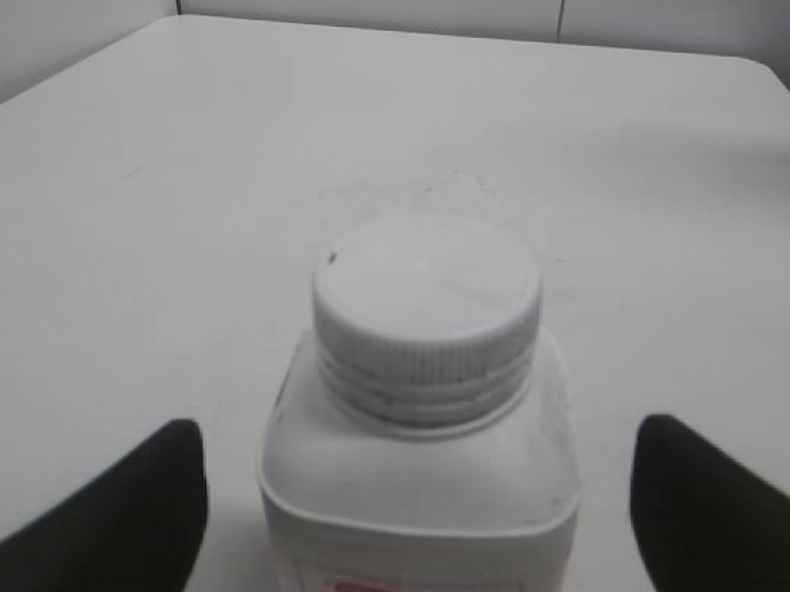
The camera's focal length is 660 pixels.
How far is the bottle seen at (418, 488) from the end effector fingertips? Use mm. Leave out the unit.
13
